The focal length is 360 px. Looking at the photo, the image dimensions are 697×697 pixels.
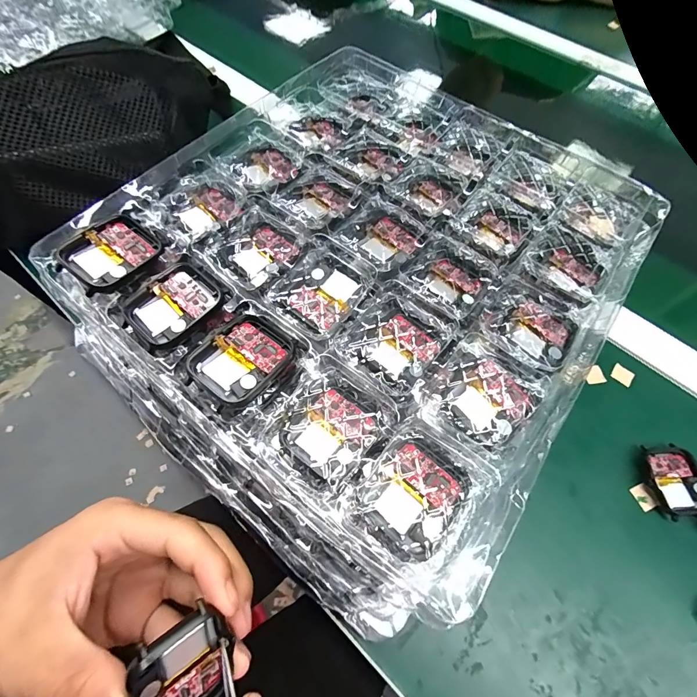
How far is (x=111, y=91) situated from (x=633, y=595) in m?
0.531

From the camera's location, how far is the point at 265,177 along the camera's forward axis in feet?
0.782

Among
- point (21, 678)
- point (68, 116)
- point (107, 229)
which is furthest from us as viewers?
point (68, 116)

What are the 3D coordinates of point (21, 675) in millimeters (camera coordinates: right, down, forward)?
(-123, 123, 134)

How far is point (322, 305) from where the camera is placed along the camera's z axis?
199 millimetres

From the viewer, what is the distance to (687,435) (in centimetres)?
26.8

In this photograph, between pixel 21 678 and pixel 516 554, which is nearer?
pixel 21 678

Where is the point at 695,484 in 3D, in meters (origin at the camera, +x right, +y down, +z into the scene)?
(0.239, 0.094, 0.246)

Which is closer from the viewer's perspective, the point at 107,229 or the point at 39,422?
the point at 107,229

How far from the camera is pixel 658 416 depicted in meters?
0.276

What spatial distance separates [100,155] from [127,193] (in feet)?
0.444

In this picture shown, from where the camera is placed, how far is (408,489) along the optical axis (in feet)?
0.504

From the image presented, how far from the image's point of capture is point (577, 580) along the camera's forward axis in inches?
8.88

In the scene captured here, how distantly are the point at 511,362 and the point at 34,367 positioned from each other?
4.153ft

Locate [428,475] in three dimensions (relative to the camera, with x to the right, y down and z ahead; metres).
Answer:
(0.035, 0.056, 0.156)

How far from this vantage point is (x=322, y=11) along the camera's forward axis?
0.771m

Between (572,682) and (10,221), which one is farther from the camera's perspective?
(10,221)

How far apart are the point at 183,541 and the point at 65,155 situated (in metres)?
0.308

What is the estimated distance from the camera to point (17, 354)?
1014 millimetres

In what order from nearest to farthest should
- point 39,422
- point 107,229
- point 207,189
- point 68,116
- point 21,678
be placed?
point 21,678 < point 107,229 < point 207,189 < point 68,116 < point 39,422

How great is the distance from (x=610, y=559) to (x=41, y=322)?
54.03 inches

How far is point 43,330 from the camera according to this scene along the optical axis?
104.5 centimetres

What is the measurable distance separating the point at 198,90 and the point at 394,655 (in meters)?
0.510
